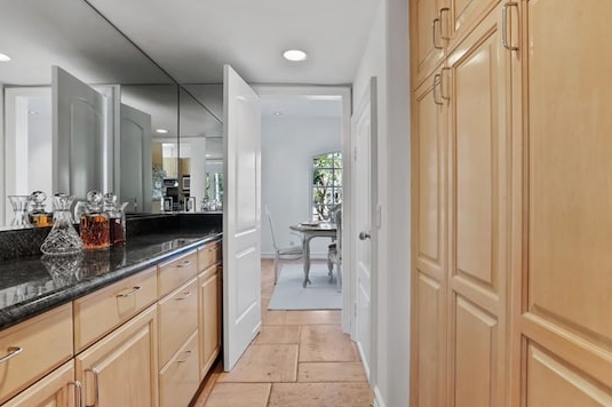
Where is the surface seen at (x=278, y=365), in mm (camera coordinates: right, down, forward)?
(-181, 1084, 2413)

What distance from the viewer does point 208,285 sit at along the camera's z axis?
2.23m

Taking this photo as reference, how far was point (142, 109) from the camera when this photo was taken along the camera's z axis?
2.50 meters

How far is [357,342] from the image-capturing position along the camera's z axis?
2657 mm

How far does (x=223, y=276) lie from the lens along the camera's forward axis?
2.38 m

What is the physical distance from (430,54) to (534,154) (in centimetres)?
81

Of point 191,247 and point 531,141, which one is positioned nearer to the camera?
point 531,141

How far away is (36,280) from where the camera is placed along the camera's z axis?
104 cm

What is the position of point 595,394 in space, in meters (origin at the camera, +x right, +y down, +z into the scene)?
(0.53, 0.35, 0.64)

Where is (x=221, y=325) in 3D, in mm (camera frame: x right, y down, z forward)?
(-574, 831, 2466)

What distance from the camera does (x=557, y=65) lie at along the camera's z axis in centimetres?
72

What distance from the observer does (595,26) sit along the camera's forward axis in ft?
2.05

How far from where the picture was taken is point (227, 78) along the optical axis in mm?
2297

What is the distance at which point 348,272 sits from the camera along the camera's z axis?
9.64 feet

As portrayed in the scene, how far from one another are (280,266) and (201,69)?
350cm

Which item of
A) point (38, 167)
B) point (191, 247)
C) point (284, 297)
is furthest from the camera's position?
point (284, 297)

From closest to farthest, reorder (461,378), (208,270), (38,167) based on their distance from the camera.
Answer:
1. (461,378)
2. (38,167)
3. (208,270)

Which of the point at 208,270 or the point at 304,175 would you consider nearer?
the point at 208,270

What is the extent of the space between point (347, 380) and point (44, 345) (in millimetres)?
1762

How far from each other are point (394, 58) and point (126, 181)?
5.77 ft

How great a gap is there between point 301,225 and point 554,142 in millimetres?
4044

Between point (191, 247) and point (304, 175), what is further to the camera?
point (304, 175)

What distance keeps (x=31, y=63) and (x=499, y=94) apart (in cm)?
176
